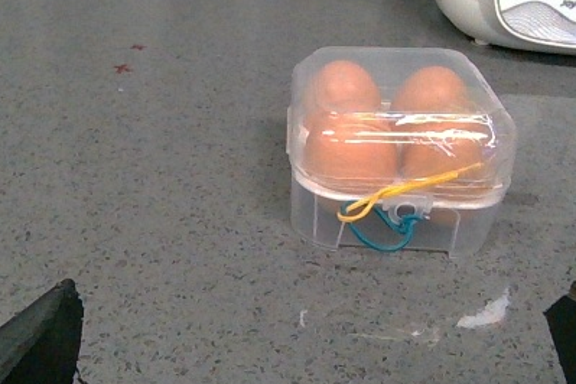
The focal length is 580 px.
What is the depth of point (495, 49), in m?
0.52
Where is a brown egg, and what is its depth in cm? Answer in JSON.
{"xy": [350, 150], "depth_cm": 24.8}
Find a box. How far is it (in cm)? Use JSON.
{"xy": [402, 136], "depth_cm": 24.7}
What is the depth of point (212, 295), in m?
0.24
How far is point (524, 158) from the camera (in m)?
0.36
